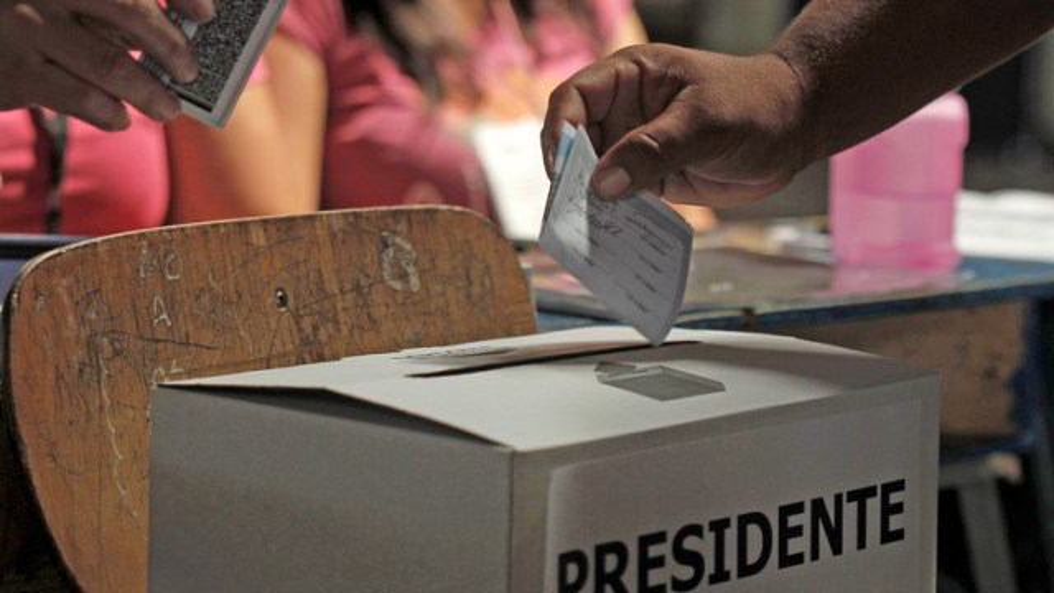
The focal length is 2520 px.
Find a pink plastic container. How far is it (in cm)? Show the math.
Pixel: (901, 191)
Endpoints: (862, 266), (956, 93)
Span in the image = √((956 − 862)² + (266 − 93)²) = 197 px
True span ≈ 17.0 cm
Depth = focal length × true span ÷ span in the image = 2520 × 17.0 ÷ 197 = 217.5 cm
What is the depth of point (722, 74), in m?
1.392
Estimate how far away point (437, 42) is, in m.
2.586
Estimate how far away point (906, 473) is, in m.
1.270
